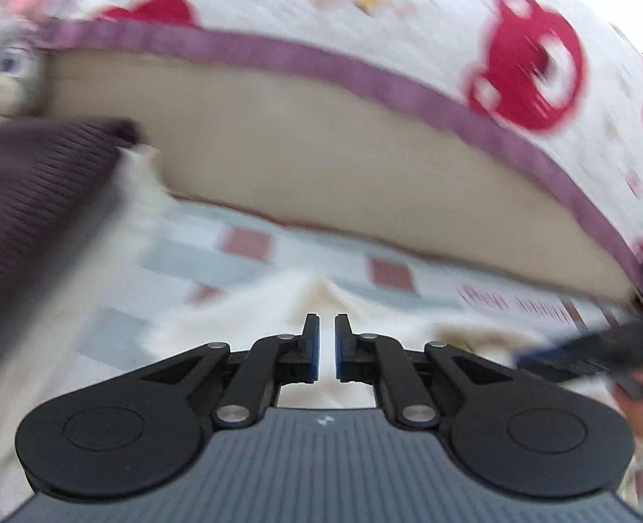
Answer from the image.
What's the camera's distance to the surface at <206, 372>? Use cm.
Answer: About 8.0 centimeters.
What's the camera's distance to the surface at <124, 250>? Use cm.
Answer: About 36.4 centimeters.
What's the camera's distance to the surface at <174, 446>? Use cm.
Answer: About 5.0 centimeters.
